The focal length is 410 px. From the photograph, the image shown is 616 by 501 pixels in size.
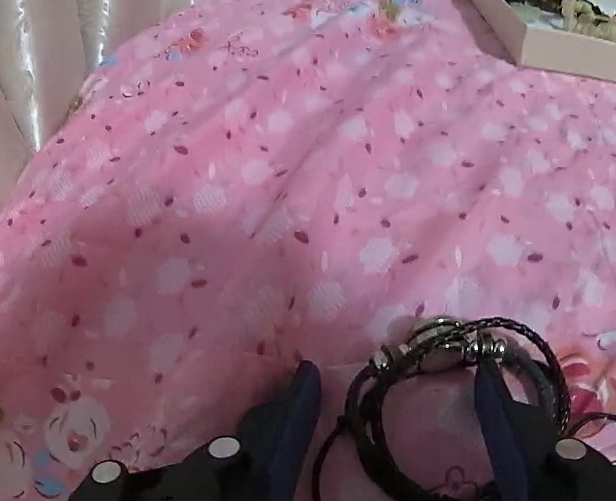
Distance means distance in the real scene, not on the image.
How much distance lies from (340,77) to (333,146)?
91 millimetres

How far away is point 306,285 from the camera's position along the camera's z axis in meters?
0.14

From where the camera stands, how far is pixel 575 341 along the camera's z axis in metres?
0.12

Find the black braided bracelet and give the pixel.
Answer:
(456,432)

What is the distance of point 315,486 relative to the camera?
102 millimetres

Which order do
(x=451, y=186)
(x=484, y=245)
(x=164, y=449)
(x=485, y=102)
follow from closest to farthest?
(x=164, y=449) → (x=484, y=245) → (x=451, y=186) → (x=485, y=102)

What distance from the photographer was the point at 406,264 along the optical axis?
5.83 inches

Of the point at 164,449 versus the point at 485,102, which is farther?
the point at 485,102

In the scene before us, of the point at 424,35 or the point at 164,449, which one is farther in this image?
the point at 424,35

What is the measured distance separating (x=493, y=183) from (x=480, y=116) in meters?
0.06

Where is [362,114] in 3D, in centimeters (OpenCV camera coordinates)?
(2.3, -6.4, 18.3)

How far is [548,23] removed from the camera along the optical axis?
305 mm

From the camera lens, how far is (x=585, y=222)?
0.15 meters

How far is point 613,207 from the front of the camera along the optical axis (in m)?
0.15

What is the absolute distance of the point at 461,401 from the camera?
0.11 meters

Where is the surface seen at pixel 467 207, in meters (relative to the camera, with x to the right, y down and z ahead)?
(0.066, -0.019, 0.162)

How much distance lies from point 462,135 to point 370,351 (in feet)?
0.41

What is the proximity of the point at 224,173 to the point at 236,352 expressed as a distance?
0.323ft
